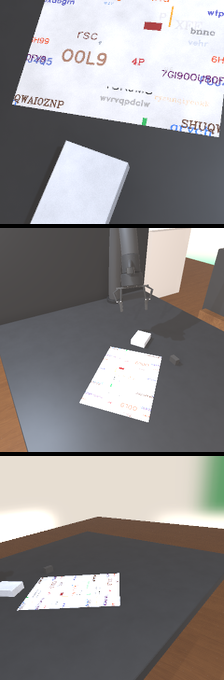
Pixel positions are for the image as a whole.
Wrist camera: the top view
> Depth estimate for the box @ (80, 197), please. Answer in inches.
10
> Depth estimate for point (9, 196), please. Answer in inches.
11
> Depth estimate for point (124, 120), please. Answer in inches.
12
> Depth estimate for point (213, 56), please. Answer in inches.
12
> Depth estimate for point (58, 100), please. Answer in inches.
12
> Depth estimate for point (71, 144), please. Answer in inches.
10
